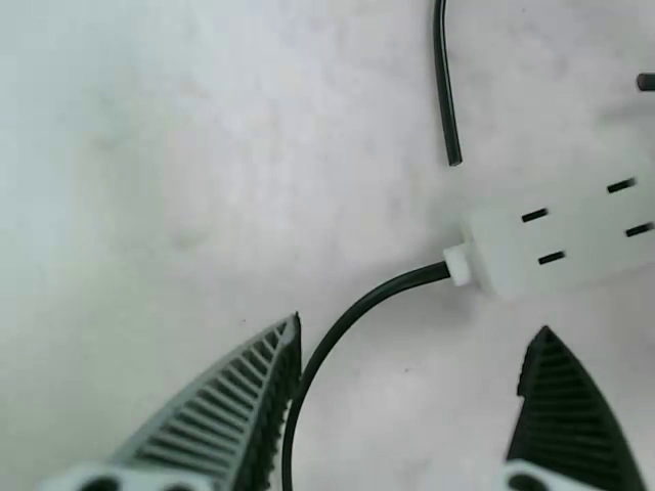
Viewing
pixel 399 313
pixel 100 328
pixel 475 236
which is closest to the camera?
pixel 475 236

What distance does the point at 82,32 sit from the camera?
0.566ft

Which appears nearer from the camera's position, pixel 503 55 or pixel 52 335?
pixel 503 55

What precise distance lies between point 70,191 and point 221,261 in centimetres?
6.5

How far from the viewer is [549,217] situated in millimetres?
119

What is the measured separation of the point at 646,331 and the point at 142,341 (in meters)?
0.157

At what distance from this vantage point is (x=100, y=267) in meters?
0.166

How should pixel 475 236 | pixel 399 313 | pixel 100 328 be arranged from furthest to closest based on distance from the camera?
pixel 100 328
pixel 399 313
pixel 475 236

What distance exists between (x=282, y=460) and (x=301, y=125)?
0.356 ft

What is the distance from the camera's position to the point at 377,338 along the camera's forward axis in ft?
0.475

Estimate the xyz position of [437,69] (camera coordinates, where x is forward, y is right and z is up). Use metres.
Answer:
(0.143, 0.034, 0.055)

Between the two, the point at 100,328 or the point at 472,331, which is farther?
the point at 100,328

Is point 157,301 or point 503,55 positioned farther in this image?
point 157,301

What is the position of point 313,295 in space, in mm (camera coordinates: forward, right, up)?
(149, -4, -15)

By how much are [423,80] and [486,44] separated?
0.021 m

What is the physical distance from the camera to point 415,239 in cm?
14.3

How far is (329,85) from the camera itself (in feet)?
0.497

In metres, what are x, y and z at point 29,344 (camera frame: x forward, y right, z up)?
(0.171, -0.110, -0.036)

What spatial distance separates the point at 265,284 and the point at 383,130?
63 millimetres

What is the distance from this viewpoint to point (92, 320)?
0.166 metres

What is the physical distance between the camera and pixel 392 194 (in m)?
0.146

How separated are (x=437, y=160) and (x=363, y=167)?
0.023 metres

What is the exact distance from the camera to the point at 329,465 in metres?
0.146
